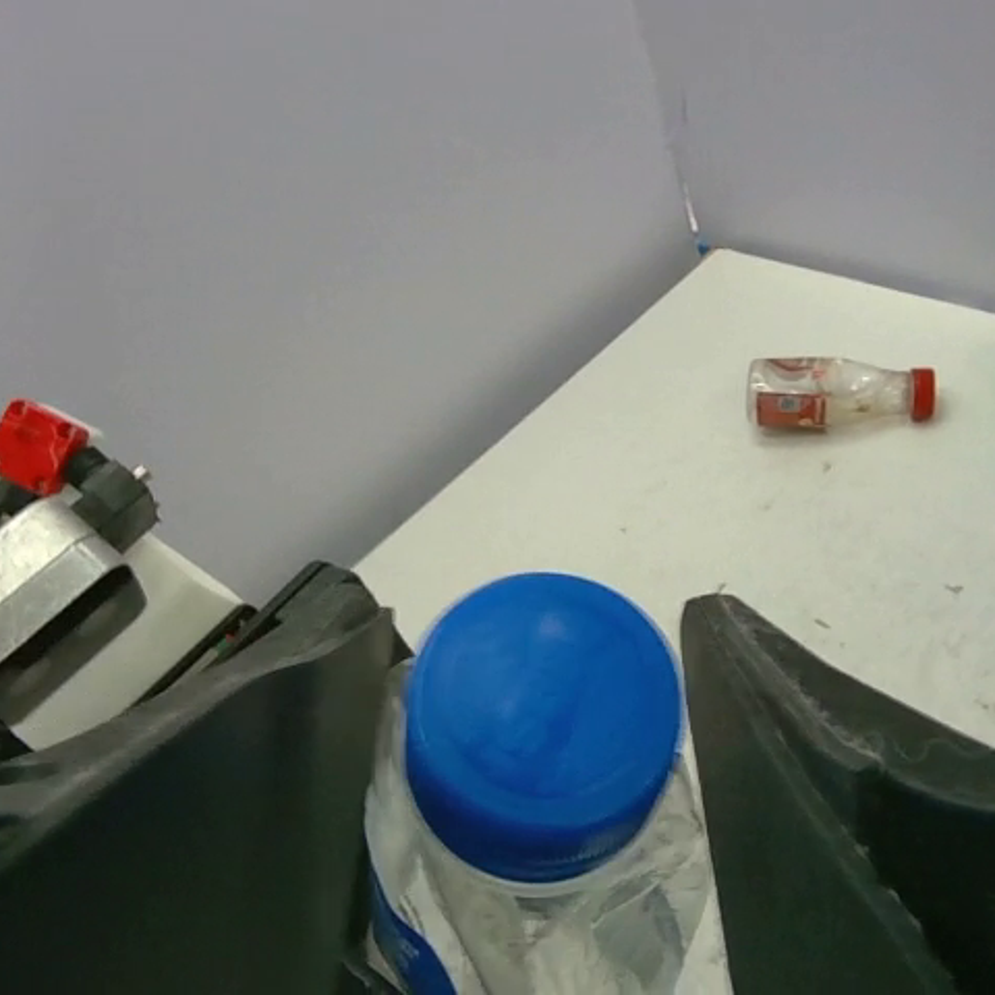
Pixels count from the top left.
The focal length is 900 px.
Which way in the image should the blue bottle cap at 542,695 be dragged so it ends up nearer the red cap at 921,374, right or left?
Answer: right
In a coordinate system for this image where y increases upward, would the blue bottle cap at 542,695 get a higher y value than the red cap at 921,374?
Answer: no
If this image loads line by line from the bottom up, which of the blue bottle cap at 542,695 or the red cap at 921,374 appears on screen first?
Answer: the blue bottle cap
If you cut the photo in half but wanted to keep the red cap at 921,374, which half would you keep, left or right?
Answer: right
